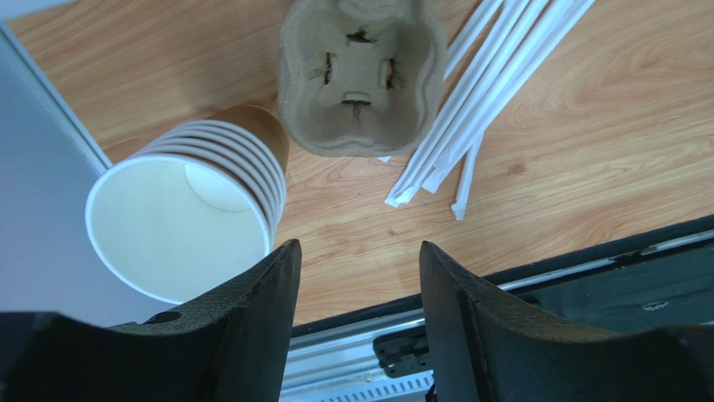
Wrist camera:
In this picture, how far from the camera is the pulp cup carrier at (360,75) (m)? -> The camera is 0.265m from the pulp cup carrier at (360,75).
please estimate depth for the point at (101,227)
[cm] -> 18.2cm, roughly.
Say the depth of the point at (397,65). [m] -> Close to 0.255m.
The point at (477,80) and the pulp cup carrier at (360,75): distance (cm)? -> Roughly 9.4cm in a straight line.
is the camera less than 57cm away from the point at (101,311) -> Yes
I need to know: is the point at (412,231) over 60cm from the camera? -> No
